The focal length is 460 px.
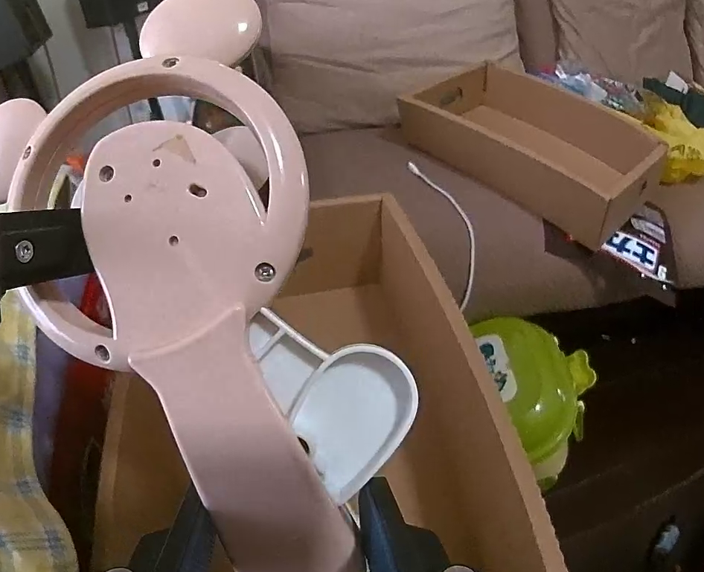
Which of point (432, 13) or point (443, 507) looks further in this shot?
point (432, 13)

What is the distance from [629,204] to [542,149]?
196mm

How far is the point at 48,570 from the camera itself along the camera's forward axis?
0.139 metres

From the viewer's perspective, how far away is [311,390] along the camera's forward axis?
0.104 metres

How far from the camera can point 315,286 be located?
19.56 inches

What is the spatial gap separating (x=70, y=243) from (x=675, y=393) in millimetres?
1122

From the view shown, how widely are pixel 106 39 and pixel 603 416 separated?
1394 millimetres

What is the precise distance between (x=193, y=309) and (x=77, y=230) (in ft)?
0.124

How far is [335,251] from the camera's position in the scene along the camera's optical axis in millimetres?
473

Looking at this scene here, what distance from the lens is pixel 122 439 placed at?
9.41 inches

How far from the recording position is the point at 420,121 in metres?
0.674

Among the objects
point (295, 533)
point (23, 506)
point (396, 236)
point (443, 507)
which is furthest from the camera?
point (396, 236)

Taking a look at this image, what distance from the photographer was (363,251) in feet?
1.564

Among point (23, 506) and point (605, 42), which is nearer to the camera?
point (23, 506)

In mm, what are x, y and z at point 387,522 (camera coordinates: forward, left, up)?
(90, -9, -51)

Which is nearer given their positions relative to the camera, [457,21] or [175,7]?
[175,7]

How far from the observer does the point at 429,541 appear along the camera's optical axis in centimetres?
8.4

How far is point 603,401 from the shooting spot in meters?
0.827

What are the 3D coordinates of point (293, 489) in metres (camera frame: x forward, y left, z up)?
(0.094, 0.012, -0.045)

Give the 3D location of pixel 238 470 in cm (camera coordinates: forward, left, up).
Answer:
(9.4, 2.5, -4.1)

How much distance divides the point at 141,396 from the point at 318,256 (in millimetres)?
241

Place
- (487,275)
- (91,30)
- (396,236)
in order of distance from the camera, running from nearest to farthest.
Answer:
(396,236), (487,275), (91,30)

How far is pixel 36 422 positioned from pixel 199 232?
0.226m
